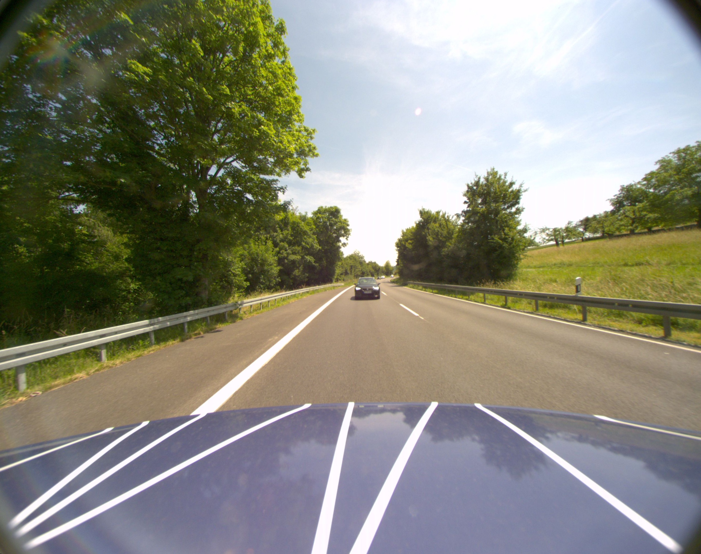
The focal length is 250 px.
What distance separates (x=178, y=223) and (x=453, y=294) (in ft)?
65.0

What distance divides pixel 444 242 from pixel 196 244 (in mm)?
29715

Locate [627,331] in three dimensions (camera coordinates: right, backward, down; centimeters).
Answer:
(823, -735, 153)

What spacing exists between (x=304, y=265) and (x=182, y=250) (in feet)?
95.8

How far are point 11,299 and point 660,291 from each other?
24481 millimetres

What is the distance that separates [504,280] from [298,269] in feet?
85.3

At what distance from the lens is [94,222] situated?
78.4 ft

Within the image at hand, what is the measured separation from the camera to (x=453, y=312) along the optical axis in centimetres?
1124

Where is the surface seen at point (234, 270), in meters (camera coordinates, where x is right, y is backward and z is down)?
(-10.92, -22.93, -0.85)

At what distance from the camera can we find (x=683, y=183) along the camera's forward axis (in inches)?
1408

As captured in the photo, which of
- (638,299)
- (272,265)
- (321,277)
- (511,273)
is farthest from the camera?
(321,277)

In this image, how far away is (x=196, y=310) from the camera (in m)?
10.4

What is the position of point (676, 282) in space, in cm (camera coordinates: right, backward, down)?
(1174, -891, 10)

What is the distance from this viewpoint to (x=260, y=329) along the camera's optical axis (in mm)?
8566

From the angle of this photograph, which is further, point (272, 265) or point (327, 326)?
point (272, 265)

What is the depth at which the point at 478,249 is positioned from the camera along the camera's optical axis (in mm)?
22219

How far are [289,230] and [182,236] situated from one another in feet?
88.5

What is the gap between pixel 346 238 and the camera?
4557 centimetres

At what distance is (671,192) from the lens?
34.0m

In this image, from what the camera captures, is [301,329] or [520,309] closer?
[301,329]

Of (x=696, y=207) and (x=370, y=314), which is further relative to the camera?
(x=696, y=207)

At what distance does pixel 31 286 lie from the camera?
382 inches

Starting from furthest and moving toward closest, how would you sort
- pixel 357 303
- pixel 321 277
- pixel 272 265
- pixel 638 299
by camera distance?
pixel 321 277 > pixel 272 265 > pixel 357 303 > pixel 638 299
